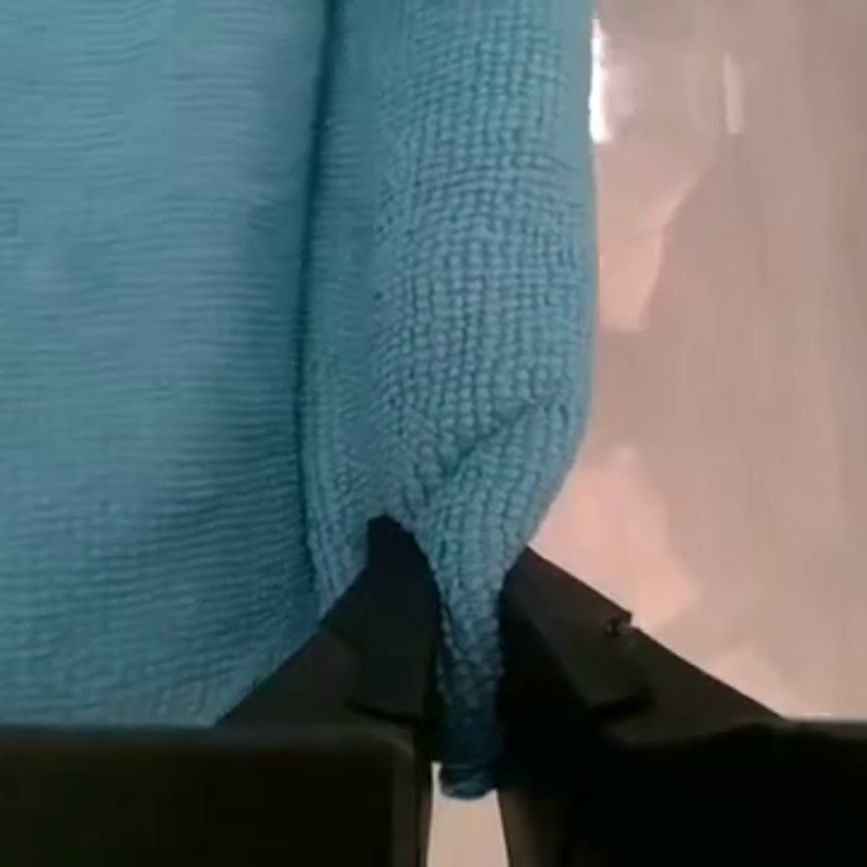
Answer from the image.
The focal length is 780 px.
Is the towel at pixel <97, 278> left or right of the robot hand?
Looks like left.
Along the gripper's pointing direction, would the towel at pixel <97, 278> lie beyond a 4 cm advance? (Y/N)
N.
